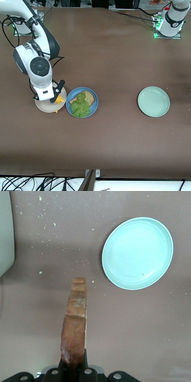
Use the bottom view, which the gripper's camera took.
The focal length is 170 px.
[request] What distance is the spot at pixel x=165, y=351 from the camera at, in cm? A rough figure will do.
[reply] ~68 centimeters
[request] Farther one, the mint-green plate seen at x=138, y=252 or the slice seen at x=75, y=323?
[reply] the mint-green plate
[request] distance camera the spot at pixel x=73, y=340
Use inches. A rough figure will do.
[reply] ~5 inches
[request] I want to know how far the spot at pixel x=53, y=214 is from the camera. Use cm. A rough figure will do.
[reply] ~43 centimeters
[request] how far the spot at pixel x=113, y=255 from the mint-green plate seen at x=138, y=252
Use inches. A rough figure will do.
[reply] ~3 inches
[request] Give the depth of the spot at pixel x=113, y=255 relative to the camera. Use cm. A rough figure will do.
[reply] ~49 centimeters
